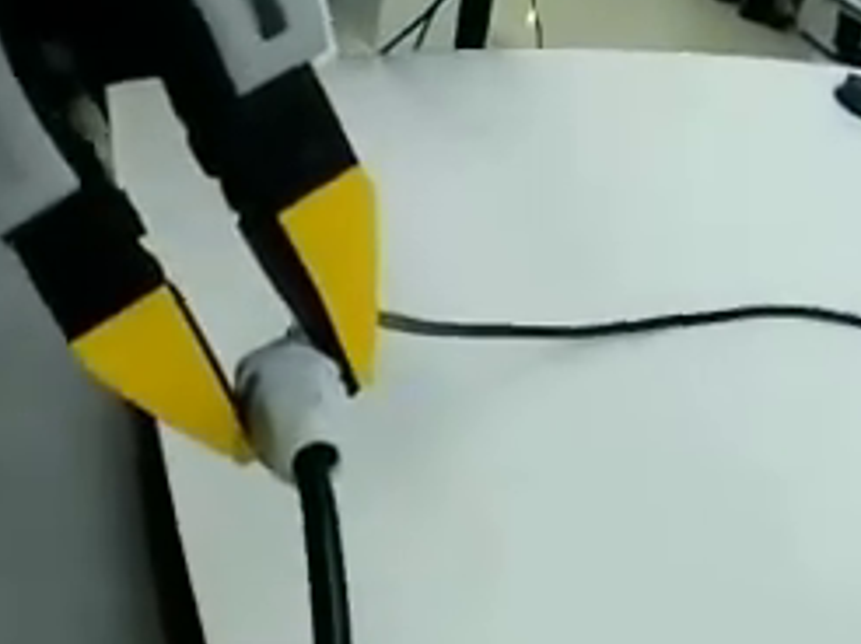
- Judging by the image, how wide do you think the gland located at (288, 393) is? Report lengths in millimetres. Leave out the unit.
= 20
